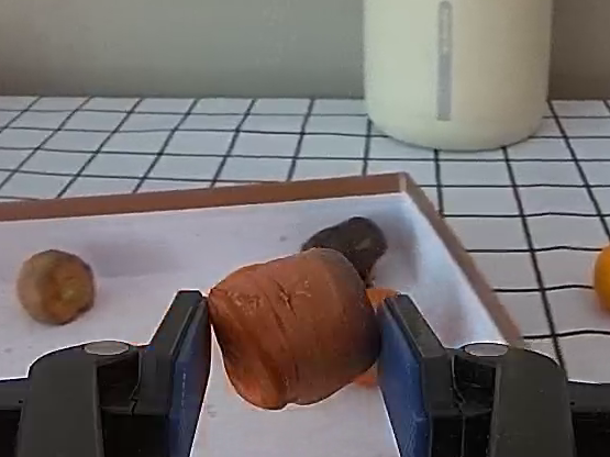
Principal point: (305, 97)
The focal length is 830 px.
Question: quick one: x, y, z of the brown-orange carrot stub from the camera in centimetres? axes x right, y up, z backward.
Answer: (0.0, -3.7, -13.8)

